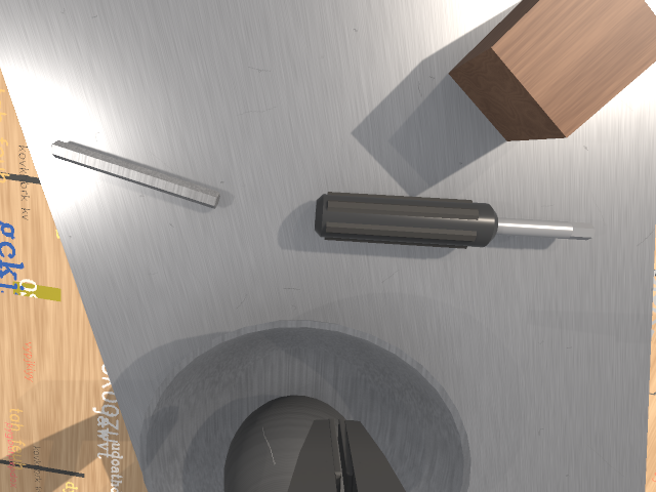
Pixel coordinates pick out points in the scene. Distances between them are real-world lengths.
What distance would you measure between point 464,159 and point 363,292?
7.9cm

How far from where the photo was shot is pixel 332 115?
17.0 cm

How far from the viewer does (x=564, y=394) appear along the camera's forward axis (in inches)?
8.25

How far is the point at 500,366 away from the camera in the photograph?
20.4 cm

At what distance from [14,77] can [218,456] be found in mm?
218

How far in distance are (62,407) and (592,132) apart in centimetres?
31.3

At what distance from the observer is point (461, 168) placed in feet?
0.584

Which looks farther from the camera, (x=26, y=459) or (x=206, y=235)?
(x=26, y=459)

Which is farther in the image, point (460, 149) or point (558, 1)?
point (460, 149)

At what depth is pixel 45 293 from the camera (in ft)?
0.611

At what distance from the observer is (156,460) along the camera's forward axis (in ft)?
0.555

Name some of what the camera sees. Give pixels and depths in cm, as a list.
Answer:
- cube (559,64): 13.0 cm
- screwdriver (427,221): 16.2 cm
- ball (273,444): 15.0 cm
- bowl (309,367): 19.7 cm

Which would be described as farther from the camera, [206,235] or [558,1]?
[206,235]

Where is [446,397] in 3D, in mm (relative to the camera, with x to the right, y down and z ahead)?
(49, 63, 159)

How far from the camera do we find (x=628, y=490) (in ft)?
0.742

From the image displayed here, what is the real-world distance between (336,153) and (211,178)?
0.062 meters

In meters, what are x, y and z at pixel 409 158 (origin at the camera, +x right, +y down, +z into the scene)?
(0.037, -0.041, 0.176)

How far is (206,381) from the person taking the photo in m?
0.182
